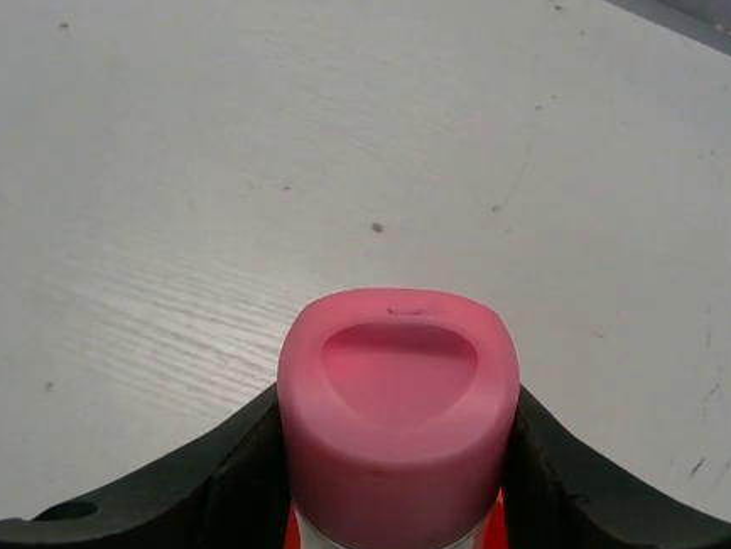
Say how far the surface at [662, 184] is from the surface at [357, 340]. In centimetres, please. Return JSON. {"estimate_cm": 37.4}
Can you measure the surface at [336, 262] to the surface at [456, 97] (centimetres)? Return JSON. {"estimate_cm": 13.3}
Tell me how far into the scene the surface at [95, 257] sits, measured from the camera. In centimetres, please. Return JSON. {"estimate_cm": 35.8}
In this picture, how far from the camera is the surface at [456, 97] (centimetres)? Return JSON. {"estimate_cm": 41.6}
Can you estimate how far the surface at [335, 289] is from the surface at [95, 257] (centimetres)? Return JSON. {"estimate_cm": 12.5}
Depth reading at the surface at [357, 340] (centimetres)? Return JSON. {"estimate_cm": 10.6}
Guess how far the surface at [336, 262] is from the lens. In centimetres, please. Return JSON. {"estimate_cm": 37.4}
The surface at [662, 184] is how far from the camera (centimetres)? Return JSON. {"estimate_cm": 41.8}
